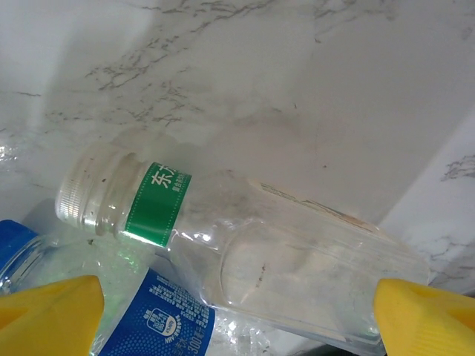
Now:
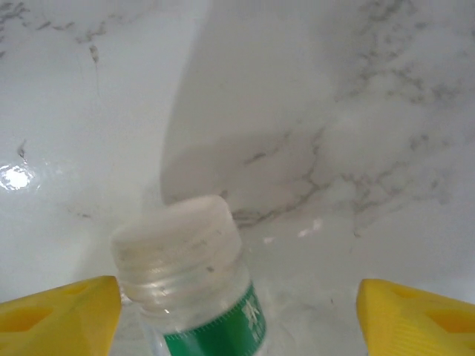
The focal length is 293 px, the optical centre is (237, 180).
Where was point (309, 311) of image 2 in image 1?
[276, 114]
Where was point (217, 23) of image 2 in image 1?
out of view
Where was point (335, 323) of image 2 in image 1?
[298, 130]
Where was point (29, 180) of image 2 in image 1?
out of view
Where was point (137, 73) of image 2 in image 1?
out of view
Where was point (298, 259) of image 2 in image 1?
[267, 59]
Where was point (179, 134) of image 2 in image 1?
out of view
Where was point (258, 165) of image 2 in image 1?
out of view
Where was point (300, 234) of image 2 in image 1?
[269, 33]
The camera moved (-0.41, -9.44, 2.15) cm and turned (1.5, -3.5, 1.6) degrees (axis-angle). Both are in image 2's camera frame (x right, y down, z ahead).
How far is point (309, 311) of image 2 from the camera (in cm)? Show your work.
In image 1: (276, 114)
Lens distortion: small
With the camera's turn undone = (276, 114) rotated by (-1.5, 3.5, -1.6) degrees = (292, 120)
Disparity in y = 120 - 311 = -191 px
Pixels from centre = 120 - 180 = -60 px
Depth = (focal length * move down - pixels from centre * move ahead) / disparity = (293 * (-9.44) - (-60) * 2.15) / (-191) = (-2765.92 - (-129)) / (-191) = -2636.92 / (-191) = 13.8 cm
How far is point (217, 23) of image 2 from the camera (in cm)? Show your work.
In image 1: out of view, so can't triangulate
Depth: about 10.2 cm
